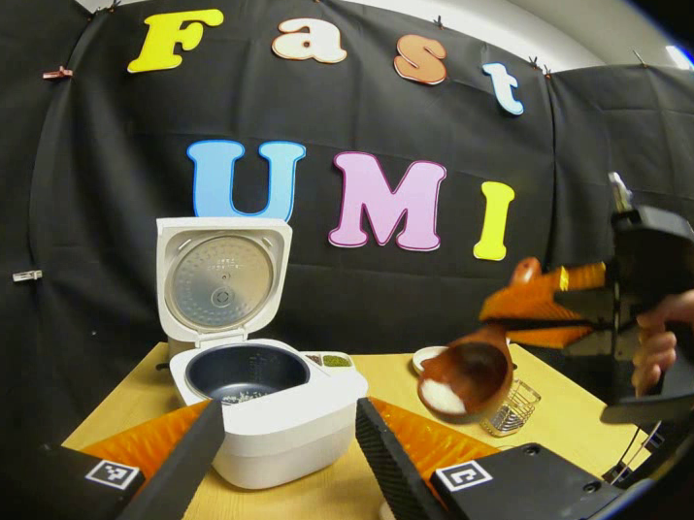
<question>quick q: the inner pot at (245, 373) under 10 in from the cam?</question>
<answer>no</answer>
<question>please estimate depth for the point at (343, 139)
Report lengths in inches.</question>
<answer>~32.2 in</answer>
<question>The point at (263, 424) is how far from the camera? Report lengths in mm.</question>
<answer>~284 mm</answer>
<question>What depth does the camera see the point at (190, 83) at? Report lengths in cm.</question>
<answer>~66.3 cm</answer>
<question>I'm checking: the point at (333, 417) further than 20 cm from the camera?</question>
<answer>yes</answer>
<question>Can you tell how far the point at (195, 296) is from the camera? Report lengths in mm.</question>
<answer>~466 mm</answer>
